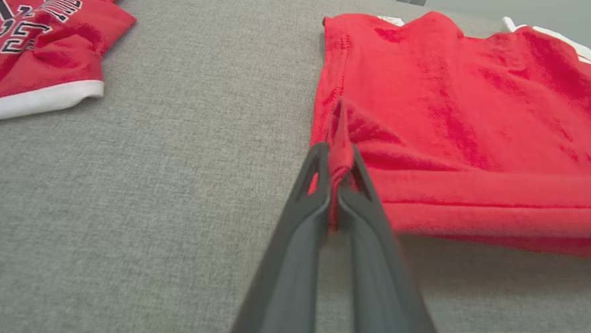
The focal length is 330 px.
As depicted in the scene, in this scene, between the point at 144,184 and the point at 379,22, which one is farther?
the point at 379,22

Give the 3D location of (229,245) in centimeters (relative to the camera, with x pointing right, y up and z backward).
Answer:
(-2.9, -3.5, -15.2)

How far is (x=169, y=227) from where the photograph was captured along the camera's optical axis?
0.506 ft

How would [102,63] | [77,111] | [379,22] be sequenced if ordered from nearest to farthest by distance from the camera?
[77,111] < [102,63] < [379,22]

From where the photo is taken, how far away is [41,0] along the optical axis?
210 millimetres

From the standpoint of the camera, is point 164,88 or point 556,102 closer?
point 164,88

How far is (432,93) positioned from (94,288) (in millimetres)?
226

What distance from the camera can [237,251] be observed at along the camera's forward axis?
15.1 cm

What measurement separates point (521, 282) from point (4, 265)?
0.23m

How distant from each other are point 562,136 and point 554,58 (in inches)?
3.80

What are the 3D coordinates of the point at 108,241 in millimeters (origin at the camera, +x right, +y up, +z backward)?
(-81, -32, -149)

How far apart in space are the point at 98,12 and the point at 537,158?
1.014 feet

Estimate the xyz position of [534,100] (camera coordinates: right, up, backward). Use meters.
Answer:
(0.187, 0.051, -0.233)

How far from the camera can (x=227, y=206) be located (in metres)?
0.16

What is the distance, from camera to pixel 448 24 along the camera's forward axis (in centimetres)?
27.4

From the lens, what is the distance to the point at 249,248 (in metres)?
0.15

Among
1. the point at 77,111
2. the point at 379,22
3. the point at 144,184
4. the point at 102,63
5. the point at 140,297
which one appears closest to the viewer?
the point at 140,297

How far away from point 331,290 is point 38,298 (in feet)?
0.38

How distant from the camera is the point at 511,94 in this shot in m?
0.24

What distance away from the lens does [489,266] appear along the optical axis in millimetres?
157

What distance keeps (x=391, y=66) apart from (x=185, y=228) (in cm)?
18.8

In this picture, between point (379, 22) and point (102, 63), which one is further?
point (379, 22)

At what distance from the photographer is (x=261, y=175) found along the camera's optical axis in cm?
17.4
